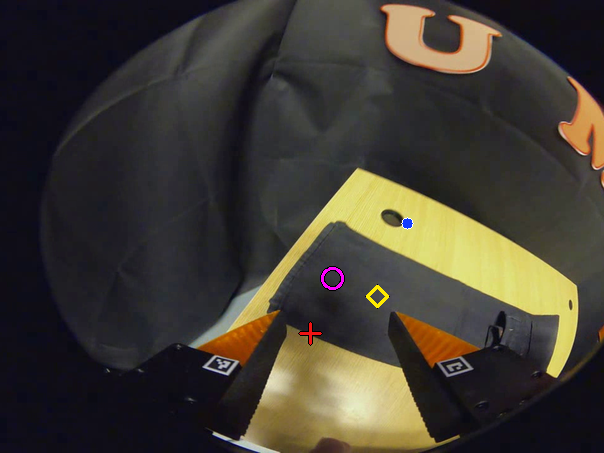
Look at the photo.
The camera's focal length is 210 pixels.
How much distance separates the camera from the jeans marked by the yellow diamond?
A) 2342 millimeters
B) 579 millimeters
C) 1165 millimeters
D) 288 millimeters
D
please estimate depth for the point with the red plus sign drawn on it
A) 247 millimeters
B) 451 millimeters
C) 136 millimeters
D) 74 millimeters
A
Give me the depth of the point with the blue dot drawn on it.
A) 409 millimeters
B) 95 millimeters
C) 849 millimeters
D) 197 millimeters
A
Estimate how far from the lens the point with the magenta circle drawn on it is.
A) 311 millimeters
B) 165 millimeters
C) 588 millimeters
A
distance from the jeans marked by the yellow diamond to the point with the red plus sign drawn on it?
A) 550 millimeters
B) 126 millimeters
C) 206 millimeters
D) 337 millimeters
B
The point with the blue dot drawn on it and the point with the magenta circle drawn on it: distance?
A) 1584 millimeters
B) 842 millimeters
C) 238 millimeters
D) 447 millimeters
C
